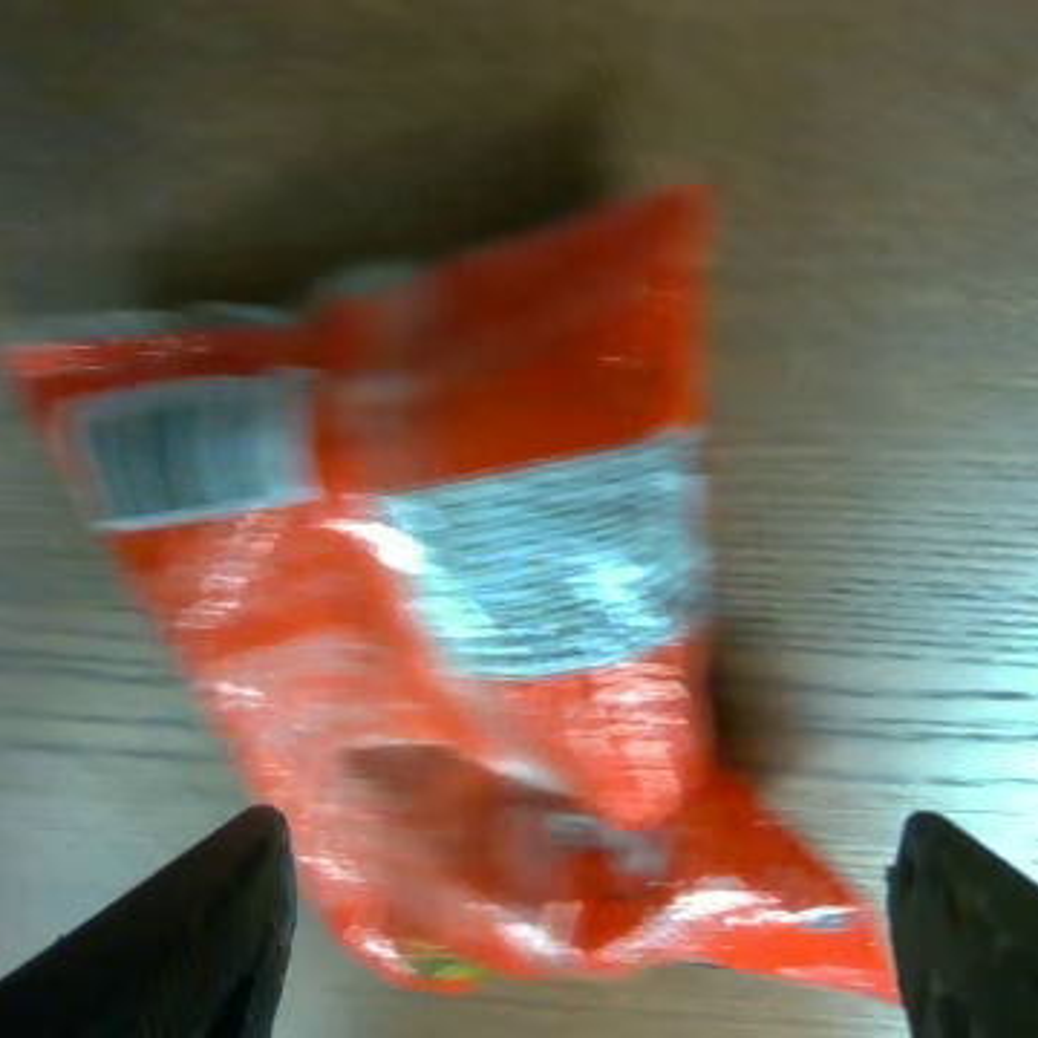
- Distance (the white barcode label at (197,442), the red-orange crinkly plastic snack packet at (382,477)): 28 mm
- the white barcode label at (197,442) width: 19 mm
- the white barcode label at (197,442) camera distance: 129 mm
